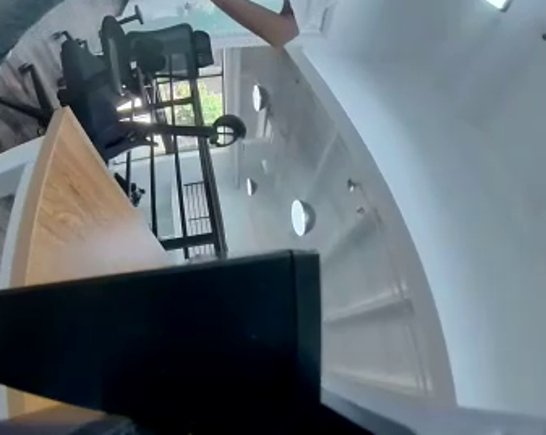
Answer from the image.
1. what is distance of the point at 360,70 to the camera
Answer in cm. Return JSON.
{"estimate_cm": 247.7}
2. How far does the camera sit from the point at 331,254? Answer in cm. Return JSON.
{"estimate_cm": 525.9}
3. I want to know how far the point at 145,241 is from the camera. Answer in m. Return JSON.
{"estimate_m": 0.610}
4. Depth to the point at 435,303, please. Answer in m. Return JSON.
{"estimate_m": 1.298}
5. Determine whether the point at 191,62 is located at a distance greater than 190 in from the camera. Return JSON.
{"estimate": false}
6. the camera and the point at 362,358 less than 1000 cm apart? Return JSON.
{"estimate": true}
